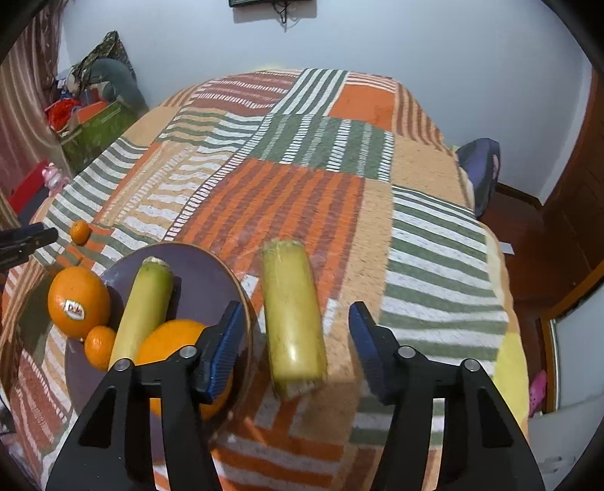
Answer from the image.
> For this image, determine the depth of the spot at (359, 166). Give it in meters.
Around 0.298 meters
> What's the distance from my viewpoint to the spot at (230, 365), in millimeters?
Around 87 millimeters
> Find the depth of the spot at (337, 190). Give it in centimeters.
Around 24.9 centimeters
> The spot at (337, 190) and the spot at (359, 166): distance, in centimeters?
Around 8.1 centimeters
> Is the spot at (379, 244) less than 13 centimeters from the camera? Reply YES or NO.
NO
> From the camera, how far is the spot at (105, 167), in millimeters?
Around 306 millimeters
